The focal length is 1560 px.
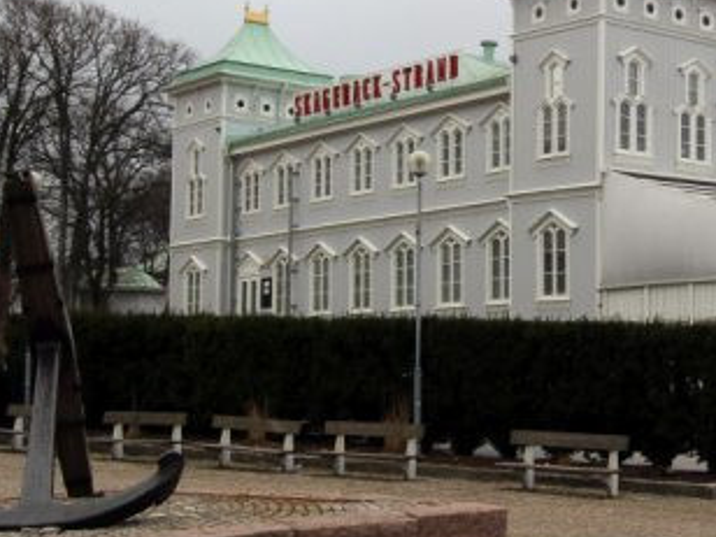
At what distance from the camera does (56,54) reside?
5398cm

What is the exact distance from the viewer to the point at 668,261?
42121 mm

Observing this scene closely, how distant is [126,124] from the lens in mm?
57346

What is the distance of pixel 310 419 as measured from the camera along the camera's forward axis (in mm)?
25230

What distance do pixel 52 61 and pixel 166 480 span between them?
44220 mm

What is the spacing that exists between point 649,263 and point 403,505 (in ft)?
100

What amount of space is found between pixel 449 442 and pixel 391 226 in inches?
1190

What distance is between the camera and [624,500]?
18.4 meters

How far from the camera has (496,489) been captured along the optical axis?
20.0 meters

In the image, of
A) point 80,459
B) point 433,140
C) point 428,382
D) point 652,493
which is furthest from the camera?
point 433,140

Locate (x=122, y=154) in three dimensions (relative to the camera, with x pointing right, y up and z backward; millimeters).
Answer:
(-8504, 4173, -58306)

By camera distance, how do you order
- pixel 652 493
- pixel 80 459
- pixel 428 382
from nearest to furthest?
1. pixel 80 459
2. pixel 652 493
3. pixel 428 382

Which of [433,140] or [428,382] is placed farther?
[433,140]

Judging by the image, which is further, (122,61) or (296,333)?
(122,61)

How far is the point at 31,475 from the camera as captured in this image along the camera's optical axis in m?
11.9

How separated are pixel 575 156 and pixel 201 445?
71.3 feet

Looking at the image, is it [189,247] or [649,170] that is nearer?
[649,170]

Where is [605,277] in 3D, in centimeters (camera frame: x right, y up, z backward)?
(691, -27, -4329)

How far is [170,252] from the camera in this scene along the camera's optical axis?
2597 inches

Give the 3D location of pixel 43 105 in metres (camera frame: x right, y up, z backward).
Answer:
(-10.41, 5.46, -53.68)

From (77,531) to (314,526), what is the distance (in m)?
1.63

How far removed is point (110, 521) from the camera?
1135cm

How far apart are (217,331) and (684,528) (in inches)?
526
